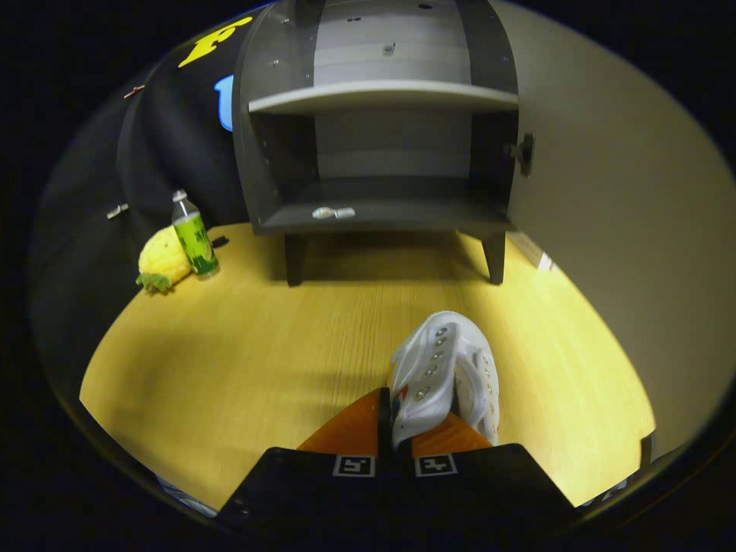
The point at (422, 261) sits 416 mm from the camera.
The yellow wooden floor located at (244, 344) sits 286 mm from the camera.
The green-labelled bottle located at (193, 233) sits 368 mm from the camera.
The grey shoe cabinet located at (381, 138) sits 466 mm from the camera.
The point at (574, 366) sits 211 mm from the camera.
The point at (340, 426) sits 94 mm from the camera.
